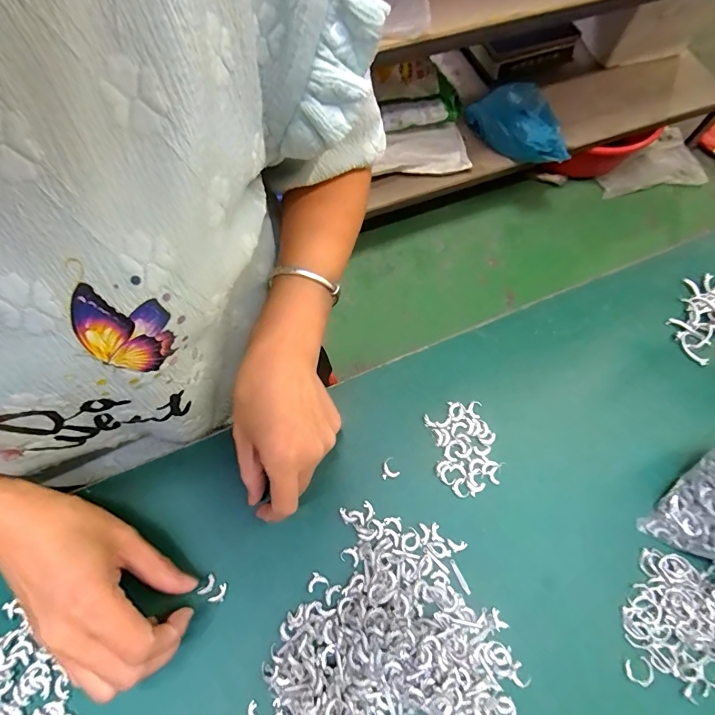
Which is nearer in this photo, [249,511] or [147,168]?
[147,168]

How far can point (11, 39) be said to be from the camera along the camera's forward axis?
13.0 centimetres

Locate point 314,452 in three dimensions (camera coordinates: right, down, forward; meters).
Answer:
(-0.028, 0.061, 0.263)

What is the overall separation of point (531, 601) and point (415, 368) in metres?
0.189

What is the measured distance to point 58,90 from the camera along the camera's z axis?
0.139 meters

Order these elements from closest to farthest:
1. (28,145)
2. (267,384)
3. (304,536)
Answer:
(28,145)
(267,384)
(304,536)

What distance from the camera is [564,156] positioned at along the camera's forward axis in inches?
41.93

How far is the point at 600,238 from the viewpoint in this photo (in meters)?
1.201

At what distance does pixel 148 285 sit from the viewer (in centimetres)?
17.6

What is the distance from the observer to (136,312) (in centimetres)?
17.8

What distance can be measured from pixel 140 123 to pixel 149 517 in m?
0.259

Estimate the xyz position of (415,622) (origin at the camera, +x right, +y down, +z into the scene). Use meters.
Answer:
(0.040, 0.181, 0.278)

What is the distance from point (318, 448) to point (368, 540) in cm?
8.7

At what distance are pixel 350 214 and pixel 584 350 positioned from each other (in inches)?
9.23

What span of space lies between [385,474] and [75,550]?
0.200 m

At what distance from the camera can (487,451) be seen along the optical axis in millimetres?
324

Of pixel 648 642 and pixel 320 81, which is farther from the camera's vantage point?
pixel 648 642

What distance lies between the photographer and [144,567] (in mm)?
254

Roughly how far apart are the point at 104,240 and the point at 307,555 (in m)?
0.241

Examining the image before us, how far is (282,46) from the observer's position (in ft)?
0.663

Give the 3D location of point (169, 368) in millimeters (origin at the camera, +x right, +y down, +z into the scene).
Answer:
(-100, 6, 217)

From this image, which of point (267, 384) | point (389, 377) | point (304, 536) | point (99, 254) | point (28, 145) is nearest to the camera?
point (28, 145)

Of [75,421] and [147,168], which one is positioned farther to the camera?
[75,421]
